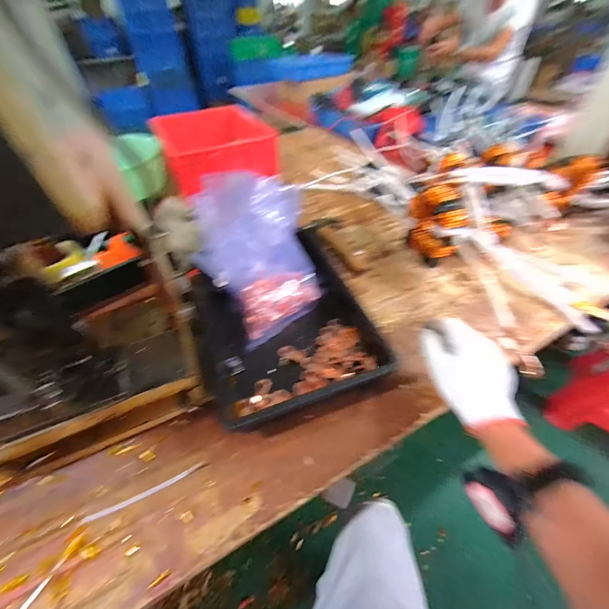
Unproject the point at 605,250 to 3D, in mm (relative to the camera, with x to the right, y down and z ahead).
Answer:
(682, -122, 635)

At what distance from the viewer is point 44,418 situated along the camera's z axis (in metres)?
0.302

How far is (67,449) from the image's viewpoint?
1.190 feet

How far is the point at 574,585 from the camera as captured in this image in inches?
9.19

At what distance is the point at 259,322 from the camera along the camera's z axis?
0.475m

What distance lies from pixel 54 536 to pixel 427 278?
2.222 feet

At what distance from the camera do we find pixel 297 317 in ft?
1.670

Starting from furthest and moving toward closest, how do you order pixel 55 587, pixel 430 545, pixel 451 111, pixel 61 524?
pixel 451 111 > pixel 430 545 > pixel 61 524 > pixel 55 587

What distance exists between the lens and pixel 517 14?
1.731 m

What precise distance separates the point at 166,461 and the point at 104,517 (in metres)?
0.078

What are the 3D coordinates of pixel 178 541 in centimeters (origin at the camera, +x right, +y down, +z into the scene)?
(-13.8, 26.0, 30.8)

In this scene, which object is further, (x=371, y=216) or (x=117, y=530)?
(x=371, y=216)

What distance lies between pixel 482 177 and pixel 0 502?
41.05 inches

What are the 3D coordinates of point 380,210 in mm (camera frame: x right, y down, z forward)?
(203, -253, 755)

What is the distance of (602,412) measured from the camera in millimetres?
994

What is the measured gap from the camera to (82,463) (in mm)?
366

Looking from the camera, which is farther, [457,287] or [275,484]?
[457,287]

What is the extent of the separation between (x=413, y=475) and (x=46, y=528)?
3.304ft

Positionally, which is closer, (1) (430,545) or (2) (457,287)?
(2) (457,287)

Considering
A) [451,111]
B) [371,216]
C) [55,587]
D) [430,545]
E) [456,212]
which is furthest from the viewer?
[451,111]

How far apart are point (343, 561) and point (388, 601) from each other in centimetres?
9.3

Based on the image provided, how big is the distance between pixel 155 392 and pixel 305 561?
2.771 feet

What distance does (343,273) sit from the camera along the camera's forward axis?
23.16 inches
